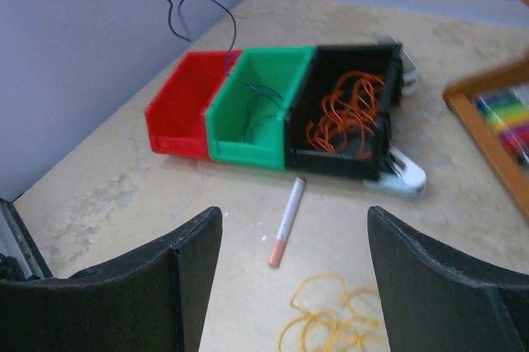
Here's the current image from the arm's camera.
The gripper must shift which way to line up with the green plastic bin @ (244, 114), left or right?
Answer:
left
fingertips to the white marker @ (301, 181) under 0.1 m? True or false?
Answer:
false
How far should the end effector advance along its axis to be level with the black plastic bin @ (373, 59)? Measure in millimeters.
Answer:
318 mm ahead.
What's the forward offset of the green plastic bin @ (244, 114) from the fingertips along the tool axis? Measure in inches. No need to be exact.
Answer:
About 13 in along the axis.
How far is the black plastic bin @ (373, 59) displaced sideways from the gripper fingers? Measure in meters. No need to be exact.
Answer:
Should be 0.10 m right.
